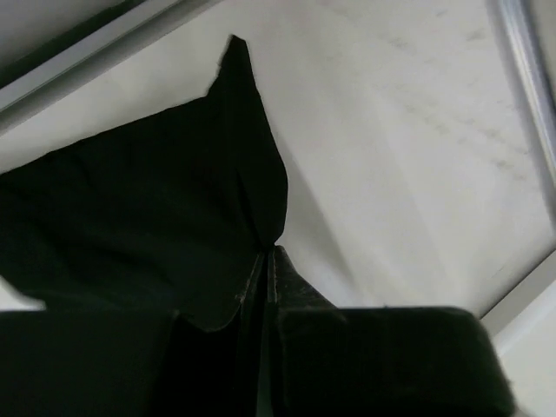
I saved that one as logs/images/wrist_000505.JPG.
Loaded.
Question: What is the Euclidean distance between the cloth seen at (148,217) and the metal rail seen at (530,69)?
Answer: 0.300 metres

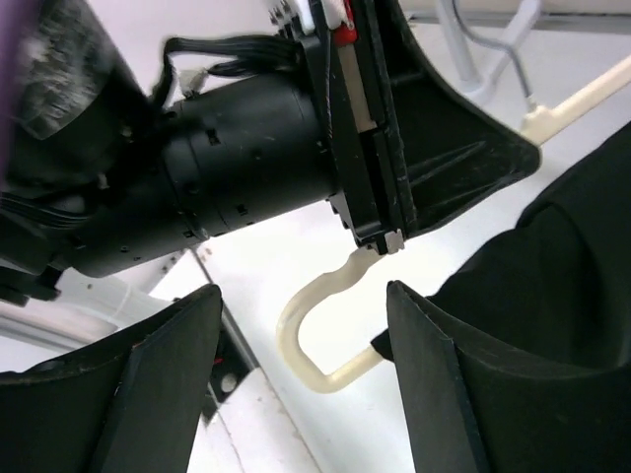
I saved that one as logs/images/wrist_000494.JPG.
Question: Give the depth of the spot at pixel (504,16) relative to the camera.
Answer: 0.669 metres

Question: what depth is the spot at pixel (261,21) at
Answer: 0.770 metres

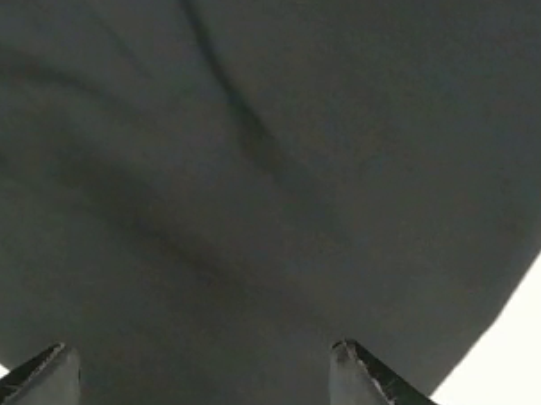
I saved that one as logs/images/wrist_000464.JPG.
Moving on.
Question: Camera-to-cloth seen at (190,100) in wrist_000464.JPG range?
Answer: 0.239 metres

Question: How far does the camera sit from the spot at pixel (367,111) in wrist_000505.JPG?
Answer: 0.234 metres

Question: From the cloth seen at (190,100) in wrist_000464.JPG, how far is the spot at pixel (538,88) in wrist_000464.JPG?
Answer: 0.111 metres

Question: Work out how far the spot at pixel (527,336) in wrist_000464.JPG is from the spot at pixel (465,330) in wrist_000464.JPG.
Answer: 0.023 metres

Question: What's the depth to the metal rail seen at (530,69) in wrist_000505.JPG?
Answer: 0.258 metres

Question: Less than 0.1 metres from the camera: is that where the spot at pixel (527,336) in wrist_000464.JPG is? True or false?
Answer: False

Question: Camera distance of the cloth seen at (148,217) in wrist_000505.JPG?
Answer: 0.210 metres

